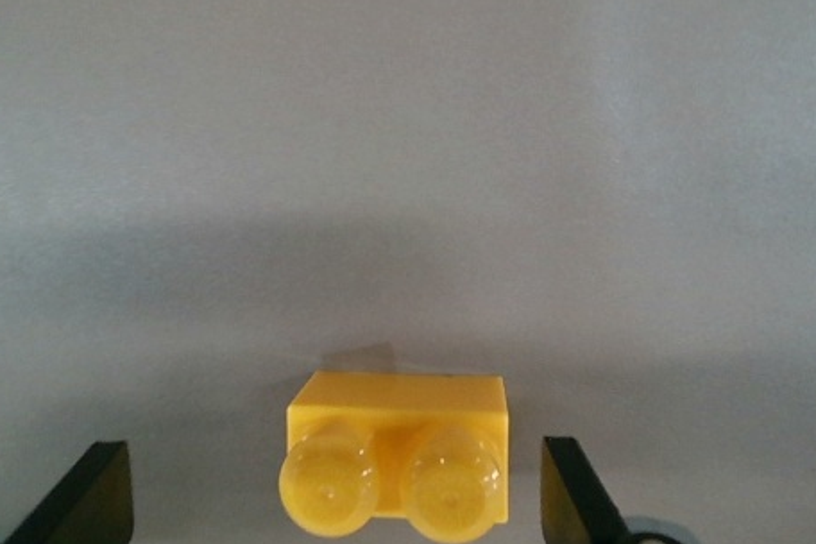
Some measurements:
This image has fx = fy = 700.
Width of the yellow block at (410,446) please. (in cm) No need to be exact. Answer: 6 cm
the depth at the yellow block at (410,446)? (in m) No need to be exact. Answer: 0.19 m
